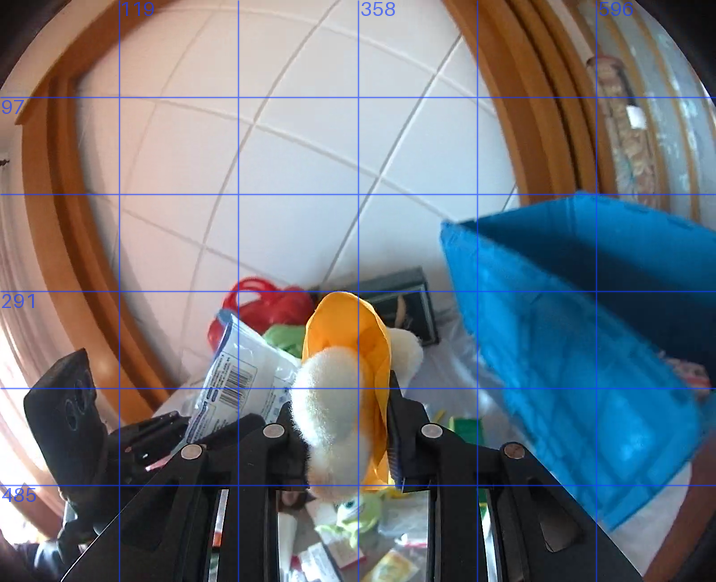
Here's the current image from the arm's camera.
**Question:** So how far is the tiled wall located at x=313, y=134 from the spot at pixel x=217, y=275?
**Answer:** Around 53.1 centimeters

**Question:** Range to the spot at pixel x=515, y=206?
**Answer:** Around 77.8 centimeters

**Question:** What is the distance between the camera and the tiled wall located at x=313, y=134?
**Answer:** Around 68.2 centimeters

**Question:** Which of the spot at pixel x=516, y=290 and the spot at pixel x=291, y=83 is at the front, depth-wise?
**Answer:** The spot at pixel x=516, y=290

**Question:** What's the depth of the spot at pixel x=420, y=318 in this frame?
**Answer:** Around 64.4 centimeters

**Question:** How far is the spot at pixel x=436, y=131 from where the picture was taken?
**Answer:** Around 68.7 centimeters

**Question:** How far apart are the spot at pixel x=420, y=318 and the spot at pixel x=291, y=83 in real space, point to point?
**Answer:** Around 76.7 centimeters

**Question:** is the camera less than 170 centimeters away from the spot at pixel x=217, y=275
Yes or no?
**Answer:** Yes

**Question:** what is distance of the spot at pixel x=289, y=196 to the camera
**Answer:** Around 74.9 centimeters

